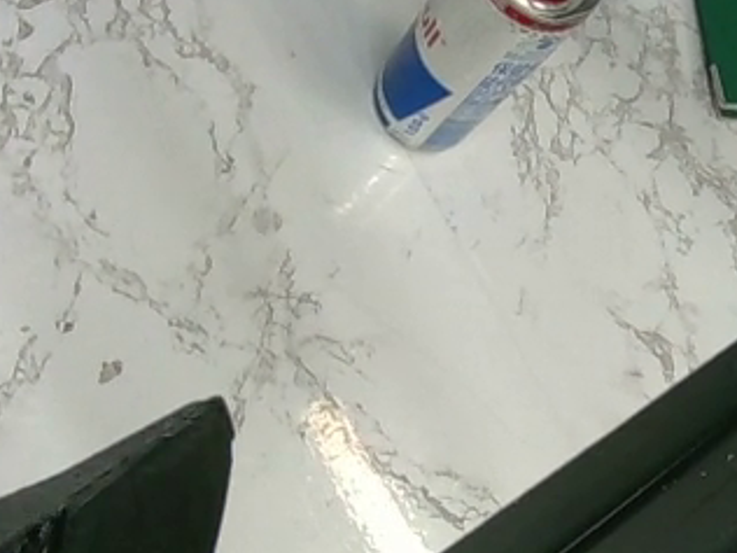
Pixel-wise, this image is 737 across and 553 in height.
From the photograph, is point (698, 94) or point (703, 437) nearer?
point (703, 437)

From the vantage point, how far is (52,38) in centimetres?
41.3

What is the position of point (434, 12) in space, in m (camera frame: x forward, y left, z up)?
(0.364, -0.027, 0.104)

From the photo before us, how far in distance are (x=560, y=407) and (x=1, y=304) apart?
251 mm

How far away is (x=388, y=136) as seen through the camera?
448 mm

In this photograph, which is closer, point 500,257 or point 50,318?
point 50,318

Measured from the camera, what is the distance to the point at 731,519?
44.9 cm

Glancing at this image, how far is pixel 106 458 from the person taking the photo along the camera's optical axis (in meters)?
0.121

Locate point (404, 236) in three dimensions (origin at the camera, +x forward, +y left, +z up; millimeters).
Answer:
(438, -18, 19)

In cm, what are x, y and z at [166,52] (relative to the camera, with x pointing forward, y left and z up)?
(42.7, 8.9, 10.0)

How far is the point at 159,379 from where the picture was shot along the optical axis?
391 mm

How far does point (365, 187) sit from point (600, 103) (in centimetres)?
14.8

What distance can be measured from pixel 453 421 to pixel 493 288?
0.069 metres

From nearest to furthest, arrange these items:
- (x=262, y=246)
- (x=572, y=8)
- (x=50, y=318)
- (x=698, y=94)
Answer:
(x=572, y=8) → (x=50, y=318) → (x=262, y=246) → (x=698, y=94)

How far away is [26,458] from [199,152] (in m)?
0.146

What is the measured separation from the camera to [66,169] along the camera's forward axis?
402mm

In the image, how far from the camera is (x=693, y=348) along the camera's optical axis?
0.472m

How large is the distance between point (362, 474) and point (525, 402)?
0.289 ft

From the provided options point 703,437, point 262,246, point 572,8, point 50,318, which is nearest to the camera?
point 572,8

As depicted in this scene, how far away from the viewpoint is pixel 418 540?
0.405 meters

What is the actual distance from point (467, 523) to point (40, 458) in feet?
0.595

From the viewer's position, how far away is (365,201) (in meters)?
0.437

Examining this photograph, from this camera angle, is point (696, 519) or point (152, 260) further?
point (696, 519)
